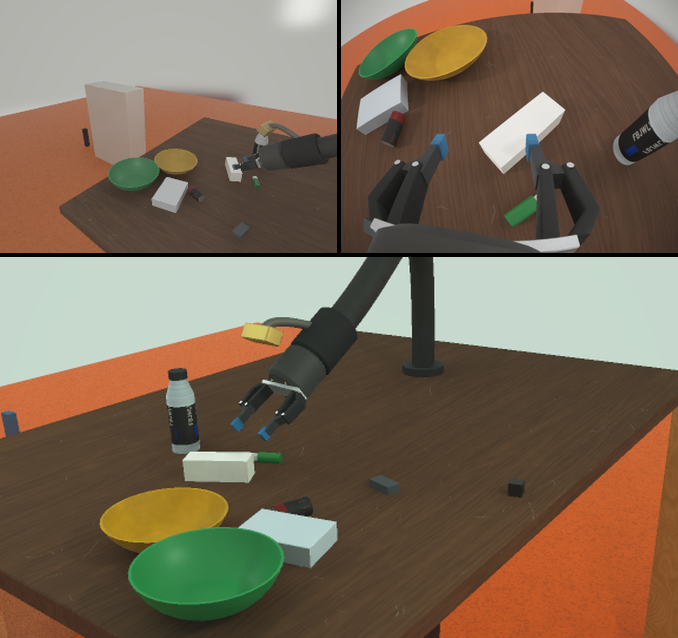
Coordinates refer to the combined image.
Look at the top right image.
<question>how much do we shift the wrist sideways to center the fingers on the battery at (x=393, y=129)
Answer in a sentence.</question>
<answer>Measured sideways from the fingers, the position of the battery at (x=393, y=129) is 0.15m left.</answer>
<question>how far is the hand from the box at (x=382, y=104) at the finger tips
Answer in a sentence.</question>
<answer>Right now, the box at (x=382, y=104) is 0.21m from the gripper tips.</answer>
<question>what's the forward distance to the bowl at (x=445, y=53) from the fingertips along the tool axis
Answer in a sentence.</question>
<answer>The approach-axis offset between the TCP and the bowl at (x=445, y=53) is 0.22m.</answer>
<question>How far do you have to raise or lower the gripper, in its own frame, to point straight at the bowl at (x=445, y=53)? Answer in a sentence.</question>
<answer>In tool coordinates, the vertical delta from the gripper's pointing axis to the bowl at (x=445, y=53) is 0.07m up.</answer>
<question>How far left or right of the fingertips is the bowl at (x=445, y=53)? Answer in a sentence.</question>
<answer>The side offset from the fingertips to the bowl at (x=445, y=53) works out to 0.11m left.</answer>
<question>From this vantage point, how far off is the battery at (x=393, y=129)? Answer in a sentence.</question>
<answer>The battery at (x=393, y=129) sits 0.20m from the camera.</answer>
